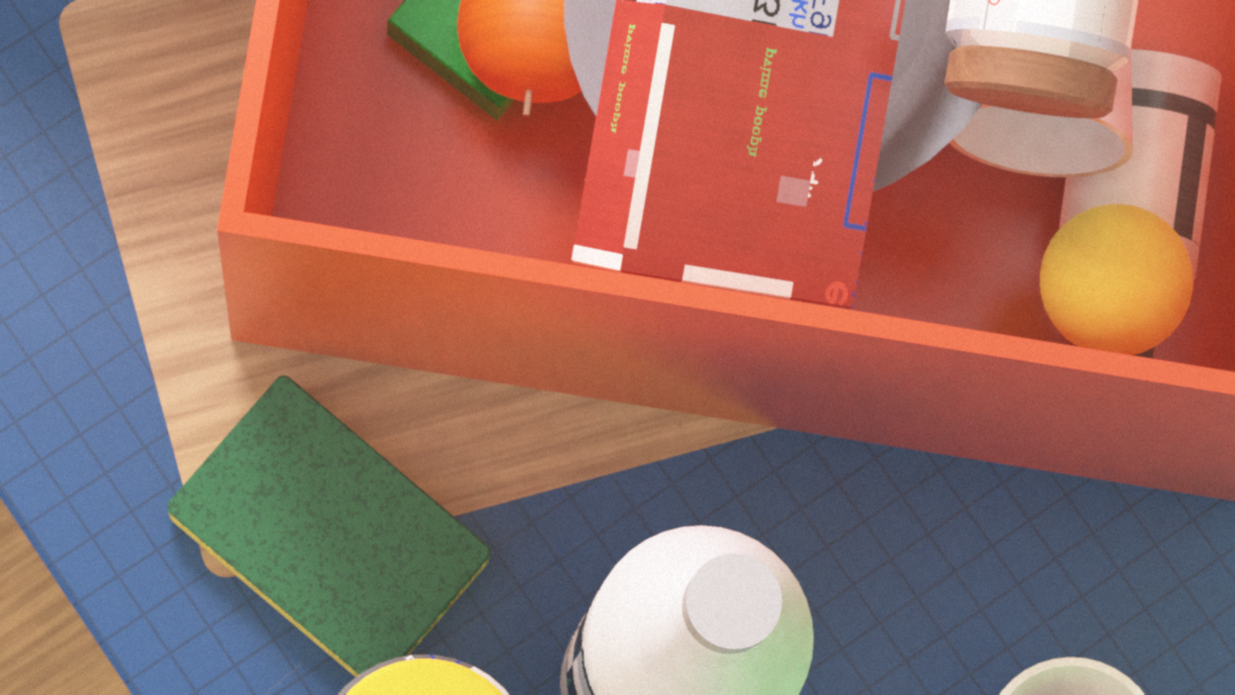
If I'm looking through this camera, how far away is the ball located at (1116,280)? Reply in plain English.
I'd say 1.56 m.
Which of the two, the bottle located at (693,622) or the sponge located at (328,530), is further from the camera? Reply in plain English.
Probably the sponge.
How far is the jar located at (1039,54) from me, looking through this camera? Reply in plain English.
1.47 m, roughly.
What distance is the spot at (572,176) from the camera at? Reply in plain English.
About 1.66 m.
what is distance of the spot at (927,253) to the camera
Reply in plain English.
1.66 m from the camera.
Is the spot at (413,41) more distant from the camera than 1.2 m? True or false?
true
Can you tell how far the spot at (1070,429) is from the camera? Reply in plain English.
The spot at (1070,429) sits about 1.55 m away.
